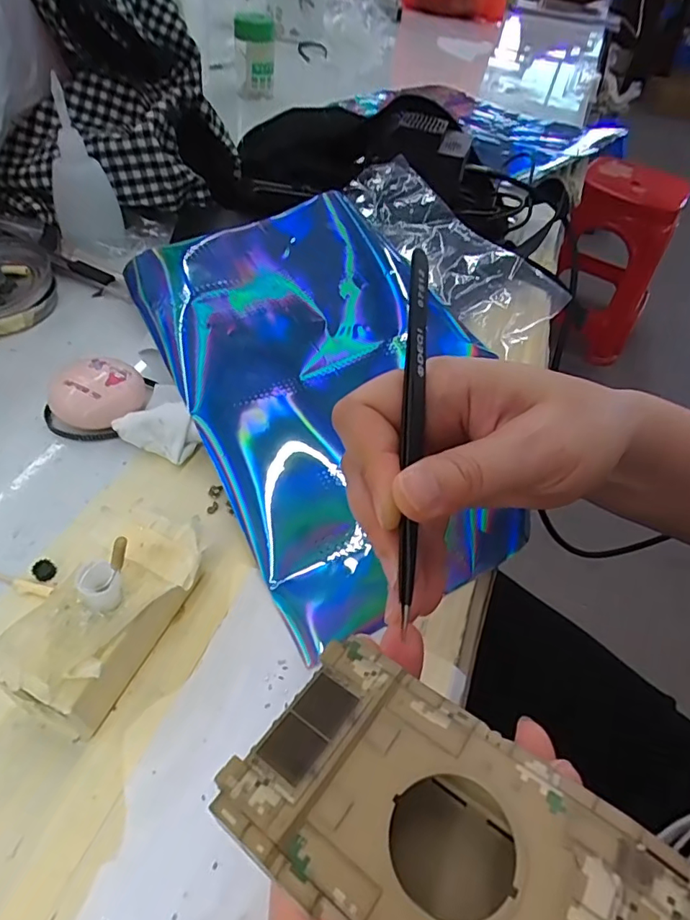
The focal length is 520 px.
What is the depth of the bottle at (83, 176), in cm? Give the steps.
Endpoints: (52, 72), (110, 246)
Real size ≈ 12.7 cm
Apparent size = √((110 - 52)² + (246 - 72)²) = 183 px
Distance = focal length · real size / apparent size = 520 · 12.7 / 183 = 36.1 cm
